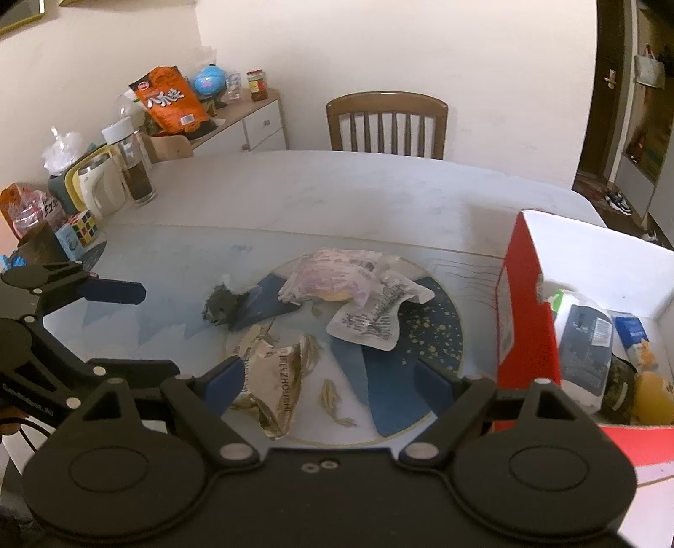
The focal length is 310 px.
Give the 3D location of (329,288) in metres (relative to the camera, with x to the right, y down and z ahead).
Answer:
(-0.001, 0.001, 0.311)

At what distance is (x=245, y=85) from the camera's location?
113.3cm

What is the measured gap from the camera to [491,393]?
0.263 feet

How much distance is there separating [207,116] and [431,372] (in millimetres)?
934

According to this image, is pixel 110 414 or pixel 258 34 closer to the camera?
pixel 110 414

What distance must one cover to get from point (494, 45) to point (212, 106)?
109.8 centimetres

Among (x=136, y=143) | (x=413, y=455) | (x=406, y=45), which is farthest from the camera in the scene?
(x=406, y=45)

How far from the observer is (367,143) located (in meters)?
1.147

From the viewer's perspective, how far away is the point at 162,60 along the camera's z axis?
0.856m

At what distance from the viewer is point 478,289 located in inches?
13.21

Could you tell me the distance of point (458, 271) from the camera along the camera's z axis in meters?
0.358

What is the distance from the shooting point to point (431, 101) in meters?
0.953

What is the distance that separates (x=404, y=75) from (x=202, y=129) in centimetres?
75.4

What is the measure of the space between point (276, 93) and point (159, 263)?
106.4 centimetres

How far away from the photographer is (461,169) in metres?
0.548

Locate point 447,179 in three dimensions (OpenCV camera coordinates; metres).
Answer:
(0.215, -0.198, 0.523)

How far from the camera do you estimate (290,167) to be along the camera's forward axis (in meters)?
0.609

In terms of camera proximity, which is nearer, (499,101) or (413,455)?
(413,455)

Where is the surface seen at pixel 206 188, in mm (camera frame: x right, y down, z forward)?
(-259, -208, 596)

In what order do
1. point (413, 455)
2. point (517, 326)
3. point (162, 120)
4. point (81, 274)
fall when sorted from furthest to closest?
point (162, 120), point (517, 326), point (81, 274), point (413, 455)

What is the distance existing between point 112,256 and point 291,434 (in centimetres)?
46.1

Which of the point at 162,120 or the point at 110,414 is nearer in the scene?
the point at 110,414
